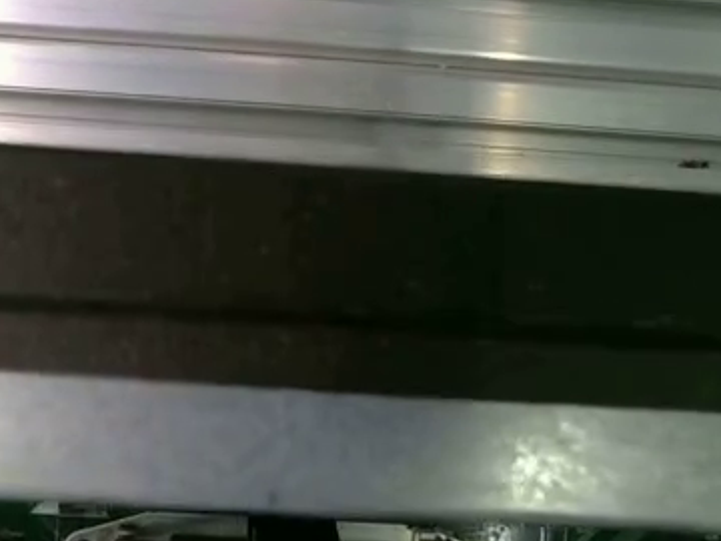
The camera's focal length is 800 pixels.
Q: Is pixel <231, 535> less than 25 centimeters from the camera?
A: yes
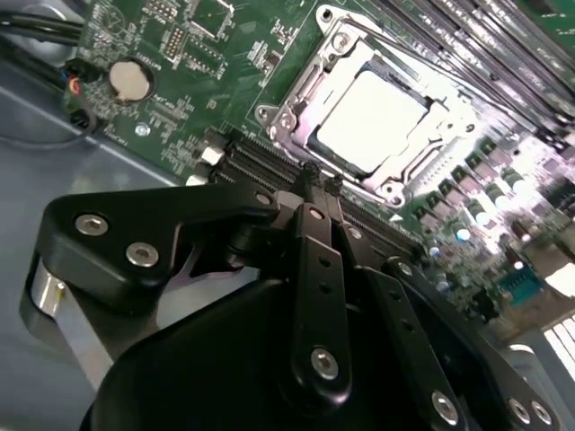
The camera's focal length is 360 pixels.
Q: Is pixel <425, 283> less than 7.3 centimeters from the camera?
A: no
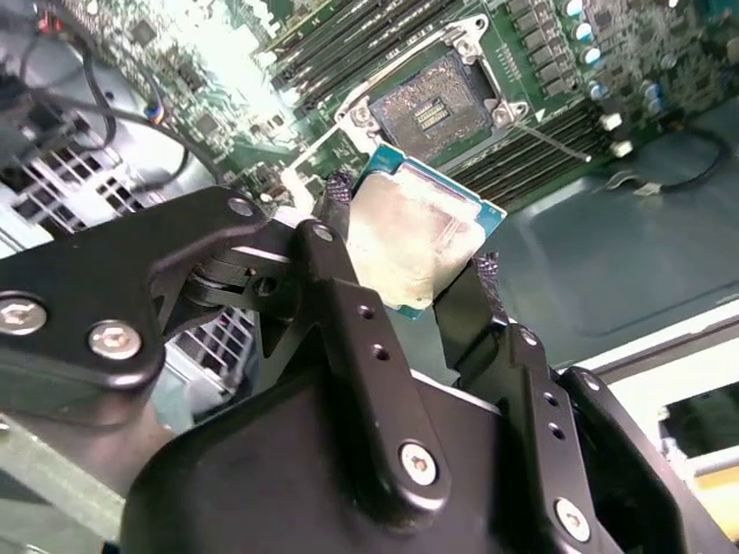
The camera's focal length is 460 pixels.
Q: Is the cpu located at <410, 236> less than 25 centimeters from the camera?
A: yes
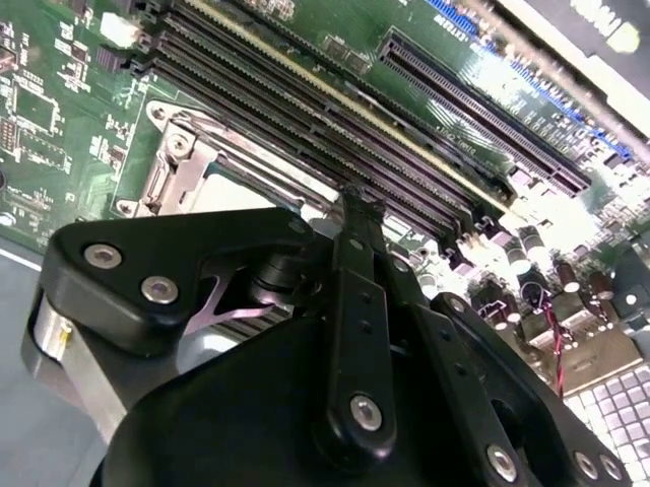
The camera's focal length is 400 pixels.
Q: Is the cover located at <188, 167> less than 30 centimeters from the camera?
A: yes
